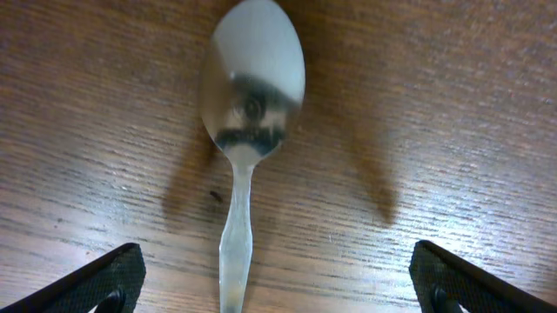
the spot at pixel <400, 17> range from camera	7.6 cm
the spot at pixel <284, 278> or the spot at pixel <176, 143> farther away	the spot at pixel <284, 278>
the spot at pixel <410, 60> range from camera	8.1 cm
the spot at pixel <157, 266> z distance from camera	11.3 cm
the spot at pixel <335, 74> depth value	8.2 cm
